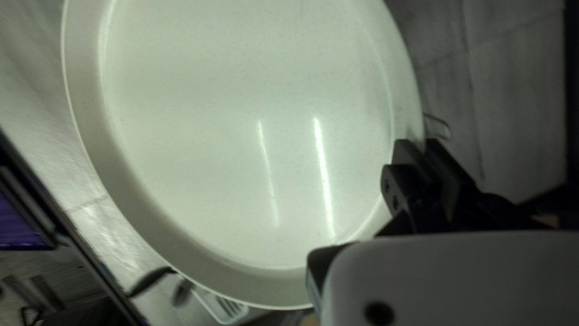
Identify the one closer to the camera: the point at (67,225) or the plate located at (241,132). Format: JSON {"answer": "plate located at (241,132)"}
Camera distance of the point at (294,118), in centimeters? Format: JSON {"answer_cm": 19.0}
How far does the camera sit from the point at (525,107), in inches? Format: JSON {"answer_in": 20.6}
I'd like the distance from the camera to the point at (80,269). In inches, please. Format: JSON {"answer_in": 58.6}
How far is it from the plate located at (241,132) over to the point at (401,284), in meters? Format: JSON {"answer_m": 0.153}
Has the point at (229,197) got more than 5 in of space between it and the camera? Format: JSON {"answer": true}
